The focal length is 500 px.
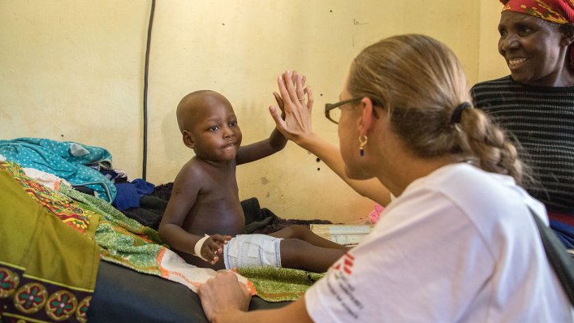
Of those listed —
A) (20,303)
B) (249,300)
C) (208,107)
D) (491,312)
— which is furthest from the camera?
(208,107)

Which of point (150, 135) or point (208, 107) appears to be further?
point (150, 135)

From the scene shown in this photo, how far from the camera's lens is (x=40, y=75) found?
7.92 feet

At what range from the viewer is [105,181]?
87.3 inches

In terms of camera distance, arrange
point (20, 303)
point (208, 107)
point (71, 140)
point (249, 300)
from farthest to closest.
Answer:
1. point (71, 140)
2. point (208, 107)
3. point (249, 300)
4. point (20, 303)

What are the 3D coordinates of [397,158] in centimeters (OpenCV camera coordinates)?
(22, -1, 98)

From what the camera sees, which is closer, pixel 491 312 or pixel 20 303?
pixel 491 312

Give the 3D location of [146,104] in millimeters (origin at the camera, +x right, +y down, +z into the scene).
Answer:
(-694, -284, 2483)

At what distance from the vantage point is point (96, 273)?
131 centimetres

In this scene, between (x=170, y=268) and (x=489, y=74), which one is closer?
(x=170, y=268)

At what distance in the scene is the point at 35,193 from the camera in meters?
1.58

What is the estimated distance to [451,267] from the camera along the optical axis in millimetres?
756

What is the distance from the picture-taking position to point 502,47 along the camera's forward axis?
5.54ft

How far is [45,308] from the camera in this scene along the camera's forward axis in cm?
123

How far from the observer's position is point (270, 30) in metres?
2.58

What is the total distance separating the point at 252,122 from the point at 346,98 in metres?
1.58

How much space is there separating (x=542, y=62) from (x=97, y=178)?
182 cm

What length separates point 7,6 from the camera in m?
2.36

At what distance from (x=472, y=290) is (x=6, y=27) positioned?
2415 mm

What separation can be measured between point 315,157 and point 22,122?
145 cm

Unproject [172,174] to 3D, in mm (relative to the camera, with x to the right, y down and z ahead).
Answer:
(-583, 64, 2562)

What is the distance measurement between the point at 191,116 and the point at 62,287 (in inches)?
35.3

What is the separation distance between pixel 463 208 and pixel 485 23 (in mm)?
2262
